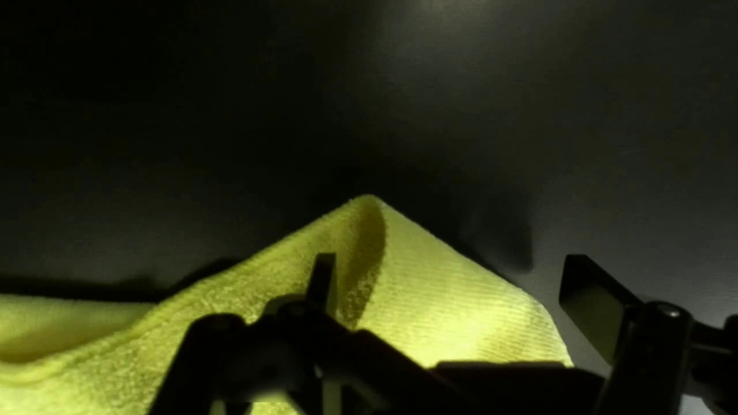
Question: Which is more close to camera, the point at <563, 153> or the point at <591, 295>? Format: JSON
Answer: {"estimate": "point at <591, 295>"}

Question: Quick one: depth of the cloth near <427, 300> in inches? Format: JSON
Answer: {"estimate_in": 6}

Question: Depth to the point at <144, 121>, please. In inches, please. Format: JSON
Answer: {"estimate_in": 6}

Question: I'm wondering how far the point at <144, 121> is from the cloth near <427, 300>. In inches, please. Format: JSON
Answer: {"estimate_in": 5}

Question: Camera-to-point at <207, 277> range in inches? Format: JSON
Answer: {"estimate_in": 6}

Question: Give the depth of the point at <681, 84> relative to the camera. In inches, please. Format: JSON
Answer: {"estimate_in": 7}

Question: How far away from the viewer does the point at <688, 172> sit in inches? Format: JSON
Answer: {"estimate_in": 7}

